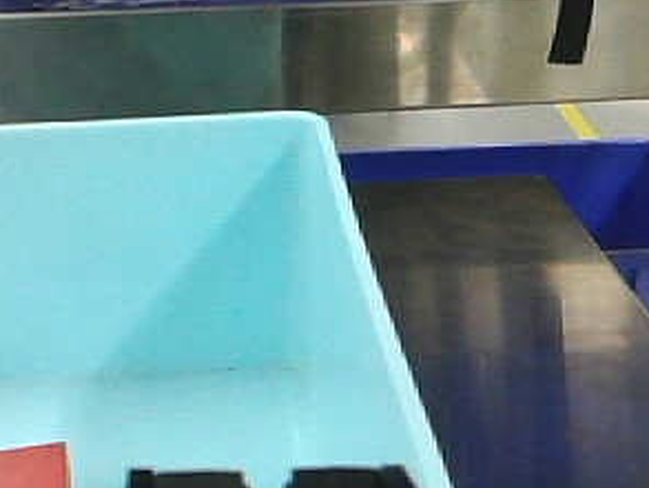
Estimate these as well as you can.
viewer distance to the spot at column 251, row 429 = 377 millimetres
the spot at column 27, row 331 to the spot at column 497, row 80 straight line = 280 millimetres
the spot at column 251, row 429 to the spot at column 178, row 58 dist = 233 millimetres
